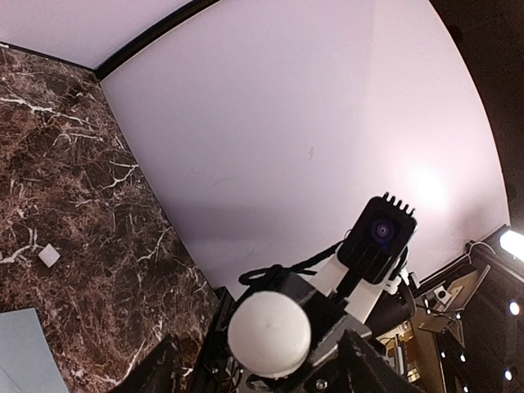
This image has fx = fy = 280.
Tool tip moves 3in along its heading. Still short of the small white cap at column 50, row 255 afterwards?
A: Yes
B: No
A

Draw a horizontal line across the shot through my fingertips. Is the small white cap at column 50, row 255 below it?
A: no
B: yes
A

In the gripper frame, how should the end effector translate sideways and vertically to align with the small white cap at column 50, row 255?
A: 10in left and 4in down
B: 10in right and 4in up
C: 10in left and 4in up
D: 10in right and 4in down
A

